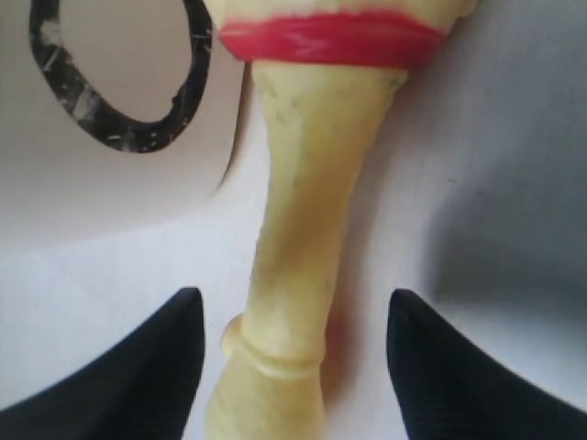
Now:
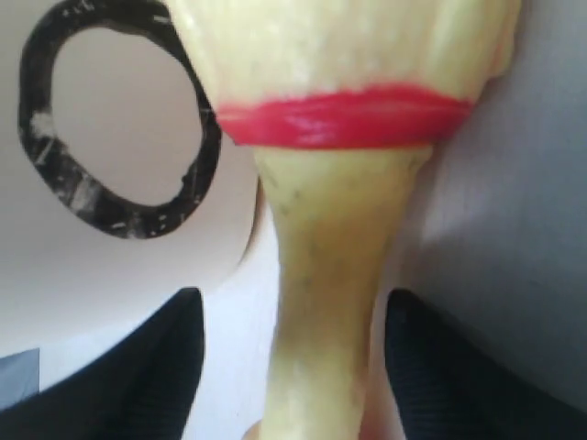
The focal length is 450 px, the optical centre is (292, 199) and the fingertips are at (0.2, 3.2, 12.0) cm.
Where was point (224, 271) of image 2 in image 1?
[203, 195]
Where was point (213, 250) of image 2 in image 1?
[196, 172]
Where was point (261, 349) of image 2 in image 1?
[237, 265]
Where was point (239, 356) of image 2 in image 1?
[215, 272]
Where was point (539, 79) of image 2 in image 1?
[499, 23]
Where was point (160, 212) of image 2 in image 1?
[152, 129]
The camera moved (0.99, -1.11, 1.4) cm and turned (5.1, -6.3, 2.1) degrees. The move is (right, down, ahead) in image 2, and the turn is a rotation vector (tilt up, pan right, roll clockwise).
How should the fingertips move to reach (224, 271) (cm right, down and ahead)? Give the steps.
Match in image 1: (203, 195)
Lens distortion: small
Corrected for the turn = (203, 195) rotated by (-5.1, 6.3, -2.1) degrees = (254, 237)
Disparity in y = 237 - 271 = -34 px
Pixels from centre = 237 - 199 = 38 px
Depth = (focal length × move down - pixels from centre × move ahead) / disparity = (450 × (-1.11) - 38 × 1.4) / (-34) = (-499.5 - 53.2) / (-34) = -552.7 / (-34) = 16.3 cm
Right of the camera = (x - centre x) × depth / focal length = (224 - 292) × 16.3 / 450 = -2.5 cm
Down from the camera = (y - centre y) × depth / focal length = (271 - 199) × 16.3 / 450 = 2.6 cm
Offset = (right, down, depth) - fingertips = (-2.5, 2.6, 16.3) - (0.2, 3.2, 12.0) = (-2.7, -0.6, 4.3) cm
Between the fingers? no
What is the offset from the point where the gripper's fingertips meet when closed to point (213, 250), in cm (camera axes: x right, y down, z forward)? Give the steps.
Match in image 1: (196, 172)
Lens distortion: small
Corrected for the turn = (196, 172) rotated by (-5.1, 6.3, -2.1) degrees = (247, 215)
Disparity in y = 215 - 250 = -35 px
Pixels from centre = 215 - 199 = 16 px
Depth = (focal length × move down - pixels from centre × move ahead) / disparity = (450 × (-1.11) - 16 × 1.4) / (-35) = (-499.5 - 22.4) / (-35) = -521.9 / (-35) = 14.9 cm
Right of the camera = (x - centre x) × depth / focal length = (213 - 292) × 14.9 / 450 = -2.6 cm
Down from the camera = (y - centre y) × depth / focal length = (250 - 199) × 14.9 / 450 = 1.7 cm
Offset = (right, down, depth) - fingertips = (-2.6, 1.7, 14.9) - (0.2, 3.2, 12.0) = (-2.8, -1.5, 2.9) cm
Between the fingers? no
